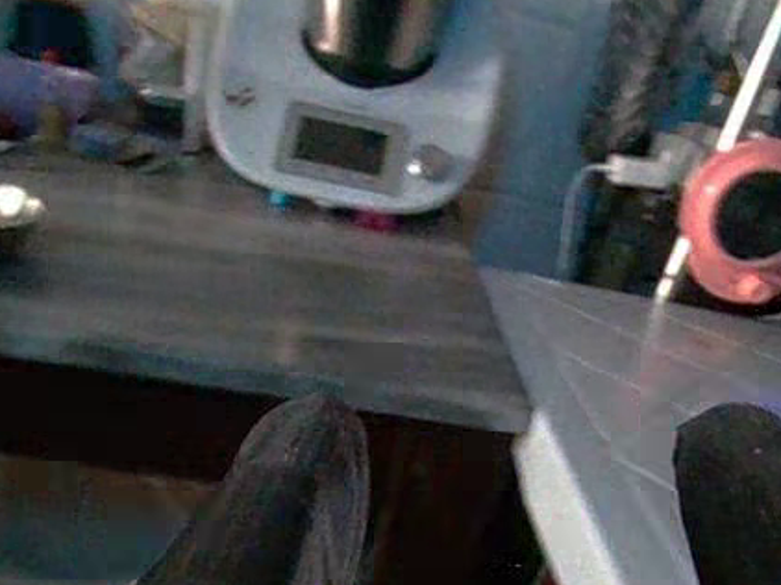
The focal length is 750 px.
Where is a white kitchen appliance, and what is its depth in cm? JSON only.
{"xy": [358, 87], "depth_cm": 72.8}
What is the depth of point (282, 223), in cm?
66.1
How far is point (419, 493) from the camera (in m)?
0.411
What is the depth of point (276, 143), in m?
0.710
